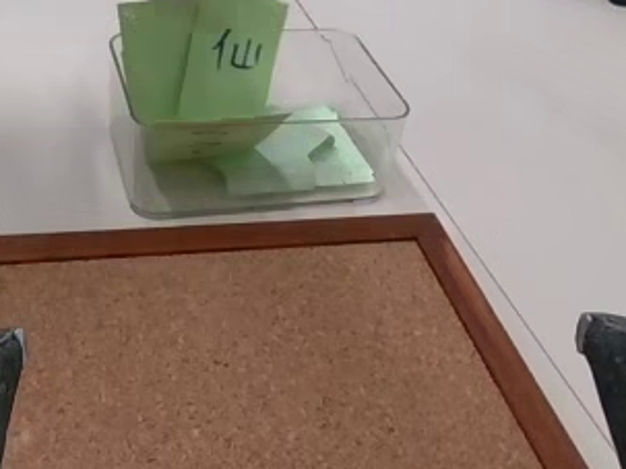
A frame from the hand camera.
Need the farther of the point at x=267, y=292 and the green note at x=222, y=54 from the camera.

the green note at x=222, y=54

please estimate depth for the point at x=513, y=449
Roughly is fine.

329 millimeters

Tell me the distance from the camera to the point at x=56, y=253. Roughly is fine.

364 millimeters

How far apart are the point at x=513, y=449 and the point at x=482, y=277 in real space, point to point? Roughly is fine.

119 millimeters

